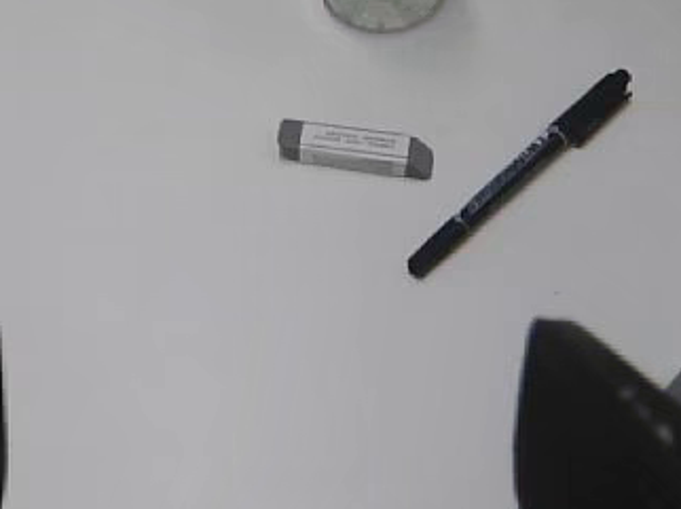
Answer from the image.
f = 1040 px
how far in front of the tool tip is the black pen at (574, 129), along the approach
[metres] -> 0.308 m ahead.
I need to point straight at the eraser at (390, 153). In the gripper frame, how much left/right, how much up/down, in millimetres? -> To center the eraser at (390, 153) on the tool axis, the gripper moves 60 mm right and 94 mm down.
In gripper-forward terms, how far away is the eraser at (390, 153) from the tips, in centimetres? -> I'd say 29.8 cm.
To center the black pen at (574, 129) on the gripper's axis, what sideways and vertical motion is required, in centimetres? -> The gripper should go 13.8 cm right and 8.7 cm down.
